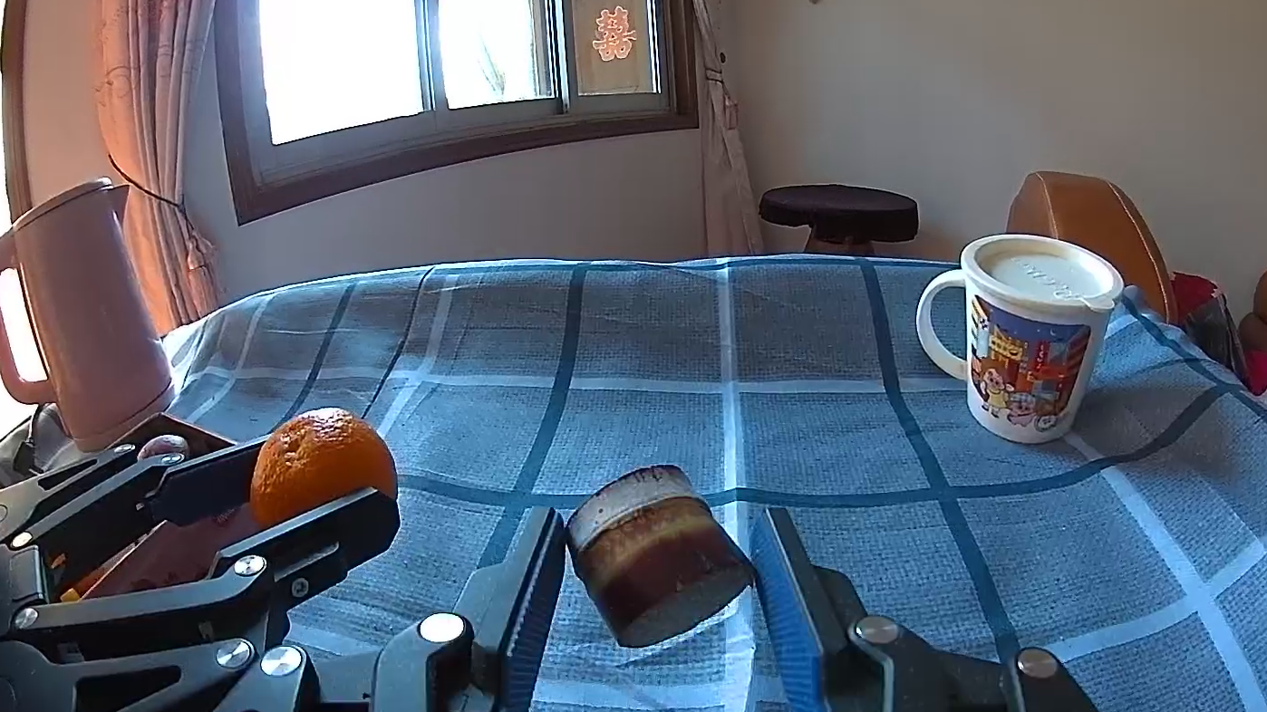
Query: With pixel x growing to the right, is the x of the orange at x=323, y=455 minus the x of the mug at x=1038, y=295 positive or negative?
A: negative
B: positive
Result: A: negative
Query: If a grasp were aimed at the exact centre of this view, on which side of the gripper would the mug be, left or right?
A: left
B: right
Result: B: right
Query: If the two were slid sideways, each keeping its distance from the camera, until they overlapped in the picture, which of the orange at x=323, y=455 or the mug would be partly hidden?
A: the orange
B: the mug
Result: B: the mug
Query: Would the mug take up more of the picture if it were relocated to the short brown cylinder at x=655, y=561's position?
A: yes
B: no
Result: A: yes
Query: If you cut the photo vertically between the short brown cylinder at x=655, y=561 and the orange at x=323, y=455, would the orange at x=323, y=455 be on the right-hand piece?
A: no
B: yes
Result: A: no
